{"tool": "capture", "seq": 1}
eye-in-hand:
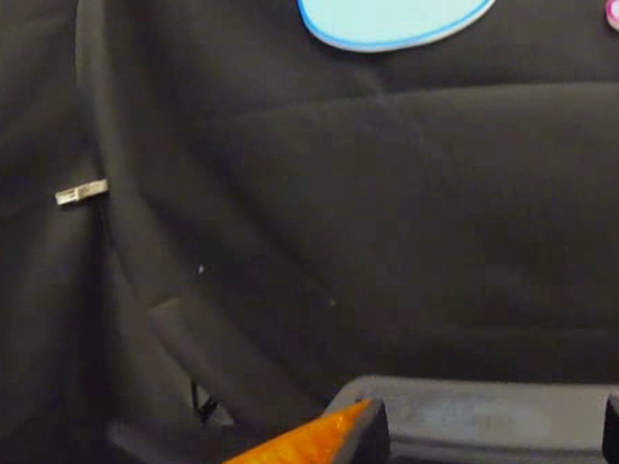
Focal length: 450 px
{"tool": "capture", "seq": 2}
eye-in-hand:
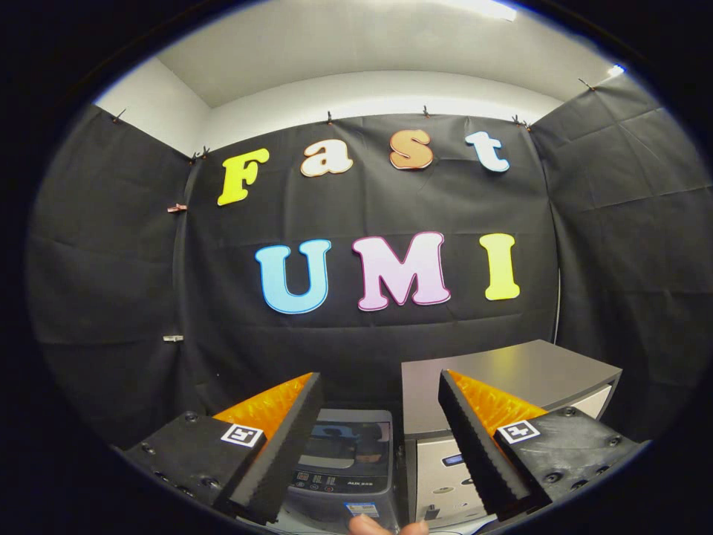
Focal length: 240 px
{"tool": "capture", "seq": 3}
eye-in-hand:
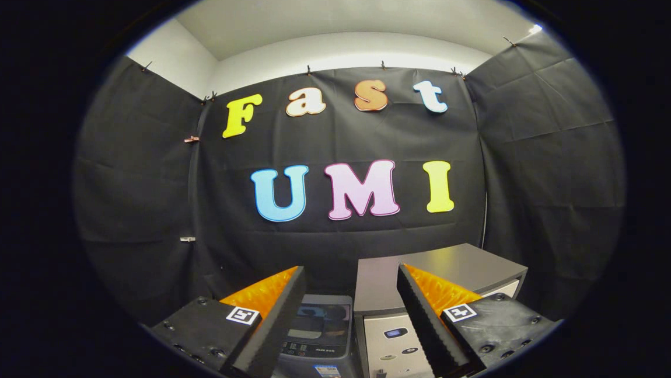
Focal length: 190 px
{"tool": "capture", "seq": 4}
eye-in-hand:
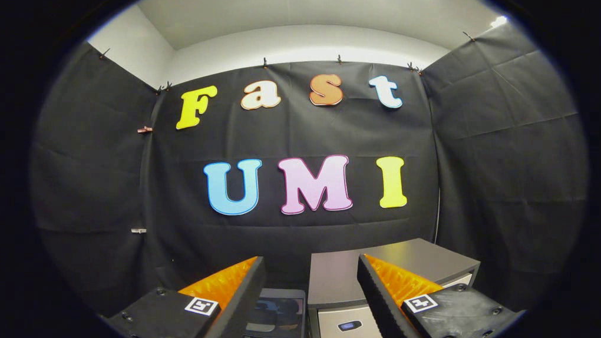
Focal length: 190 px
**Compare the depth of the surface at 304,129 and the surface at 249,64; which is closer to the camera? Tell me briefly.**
The surface at 304,129 is closer to the camera.

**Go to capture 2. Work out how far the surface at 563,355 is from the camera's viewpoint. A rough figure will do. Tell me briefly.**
The surface at 563,355 sits about 32 cm away.

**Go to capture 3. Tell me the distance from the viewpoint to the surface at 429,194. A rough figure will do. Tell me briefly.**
The surface at 429,194 sits about 87 cm away.

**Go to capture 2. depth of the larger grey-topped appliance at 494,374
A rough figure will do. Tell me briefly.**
I'd estimate 35 cm.

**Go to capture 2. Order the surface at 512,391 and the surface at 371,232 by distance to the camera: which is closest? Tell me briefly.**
The nearer one is the surface at 512,391.

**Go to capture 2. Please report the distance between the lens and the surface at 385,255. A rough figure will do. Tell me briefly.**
Around 91 cm.

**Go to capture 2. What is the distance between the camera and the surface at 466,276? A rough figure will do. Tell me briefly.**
85 cm.

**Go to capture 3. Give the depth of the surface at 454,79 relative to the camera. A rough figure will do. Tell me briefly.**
Estimated at 93 cm.

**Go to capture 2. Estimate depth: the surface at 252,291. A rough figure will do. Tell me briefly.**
Roughly 94 cm.

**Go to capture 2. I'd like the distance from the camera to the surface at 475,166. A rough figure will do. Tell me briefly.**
91 cm.

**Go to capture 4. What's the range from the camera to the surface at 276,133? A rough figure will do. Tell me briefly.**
Somewhere near 100 cm.

